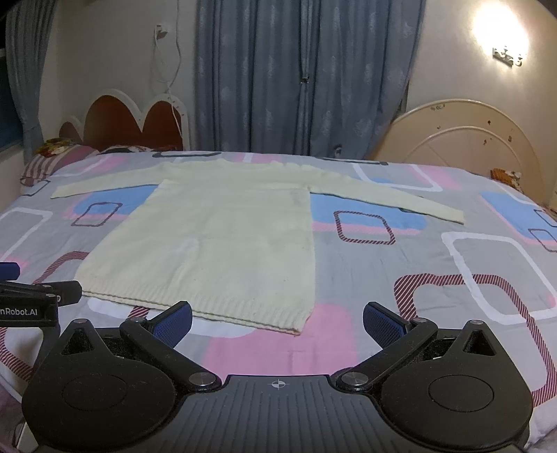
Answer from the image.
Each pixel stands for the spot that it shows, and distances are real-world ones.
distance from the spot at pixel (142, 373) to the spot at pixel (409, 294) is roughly thirty-four centimetres
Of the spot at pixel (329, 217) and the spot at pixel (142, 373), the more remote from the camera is the spot at pixel (329, 217).
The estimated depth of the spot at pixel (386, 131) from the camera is one hundred forty-six centimetres.
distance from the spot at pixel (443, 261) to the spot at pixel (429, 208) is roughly twenty centimetres
